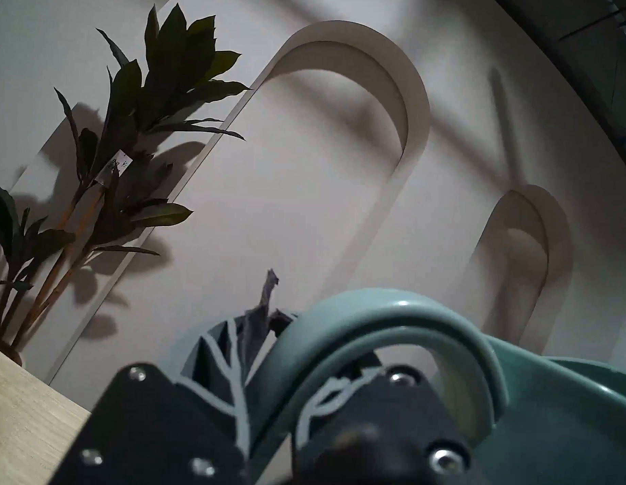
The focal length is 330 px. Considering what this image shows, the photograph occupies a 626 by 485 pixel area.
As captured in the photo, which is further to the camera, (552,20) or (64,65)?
(552,20)

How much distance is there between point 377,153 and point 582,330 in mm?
1751

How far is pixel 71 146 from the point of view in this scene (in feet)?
3.471

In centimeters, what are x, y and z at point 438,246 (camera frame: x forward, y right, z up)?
(157.4, 58.7, -2.0)

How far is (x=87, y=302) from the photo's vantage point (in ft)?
3.624

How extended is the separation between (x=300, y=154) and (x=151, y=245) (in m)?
0.797

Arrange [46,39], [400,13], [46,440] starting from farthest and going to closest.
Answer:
[400,13]
[46,39]
[46,440]

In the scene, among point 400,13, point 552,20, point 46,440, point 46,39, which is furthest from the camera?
point 552,20

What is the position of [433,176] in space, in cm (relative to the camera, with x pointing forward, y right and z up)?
(156.3, 57.1, 30.4)

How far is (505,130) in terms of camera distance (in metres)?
1.718

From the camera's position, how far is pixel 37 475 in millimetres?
192

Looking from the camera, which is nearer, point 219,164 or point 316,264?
point 219,164

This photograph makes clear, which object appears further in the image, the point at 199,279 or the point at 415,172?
the point at 415,172

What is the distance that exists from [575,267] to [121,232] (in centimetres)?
242.8

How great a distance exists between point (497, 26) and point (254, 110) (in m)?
1.514

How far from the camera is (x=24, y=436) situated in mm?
215

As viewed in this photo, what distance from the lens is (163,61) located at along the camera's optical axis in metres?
0.874

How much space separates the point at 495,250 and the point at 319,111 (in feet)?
4.250

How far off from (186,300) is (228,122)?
0.795 m

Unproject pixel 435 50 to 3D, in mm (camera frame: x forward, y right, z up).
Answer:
(1571, 634, 959)

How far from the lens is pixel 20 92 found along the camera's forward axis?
113.2cm

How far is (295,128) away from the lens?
1.546 meters

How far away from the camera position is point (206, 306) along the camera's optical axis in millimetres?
1432
